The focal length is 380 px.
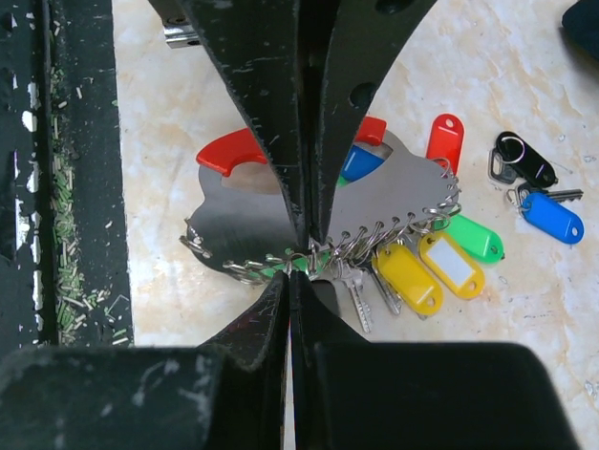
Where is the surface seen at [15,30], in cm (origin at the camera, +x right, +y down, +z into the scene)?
(-15.9, -10.9, 21.0)

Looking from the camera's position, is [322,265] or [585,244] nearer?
[322,265]

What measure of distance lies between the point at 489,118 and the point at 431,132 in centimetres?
4.7

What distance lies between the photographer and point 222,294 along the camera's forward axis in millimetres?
204

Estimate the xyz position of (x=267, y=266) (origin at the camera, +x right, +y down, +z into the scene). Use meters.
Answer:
(-0.014, 0.018, 0.164)

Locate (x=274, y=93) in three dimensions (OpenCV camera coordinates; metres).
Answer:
(-0.006, -0.033, 0.095)

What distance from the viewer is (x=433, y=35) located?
0.26 m

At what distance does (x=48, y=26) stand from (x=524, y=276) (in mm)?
335

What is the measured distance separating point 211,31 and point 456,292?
0.670 ft

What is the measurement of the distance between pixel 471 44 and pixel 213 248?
0.766 feet

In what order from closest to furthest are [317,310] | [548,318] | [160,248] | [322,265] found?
1. [317,310]
2. [322,265]
3. [160,248]
4. [548,318]

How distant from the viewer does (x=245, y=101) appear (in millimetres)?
96

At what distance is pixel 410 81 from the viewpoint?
9.84 inches

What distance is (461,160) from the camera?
9.62 inches

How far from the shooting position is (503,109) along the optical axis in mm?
258

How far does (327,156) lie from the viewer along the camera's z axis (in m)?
0.12

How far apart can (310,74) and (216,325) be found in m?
0.14

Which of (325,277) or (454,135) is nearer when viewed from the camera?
(325,277)

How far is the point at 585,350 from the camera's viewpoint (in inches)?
9.23

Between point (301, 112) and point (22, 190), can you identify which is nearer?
point (301, 112)

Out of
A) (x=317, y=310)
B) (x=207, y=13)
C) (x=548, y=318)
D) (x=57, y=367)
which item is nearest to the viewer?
(x=57, y=367)

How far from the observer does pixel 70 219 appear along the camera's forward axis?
213mm

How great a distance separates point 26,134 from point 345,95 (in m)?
0.19
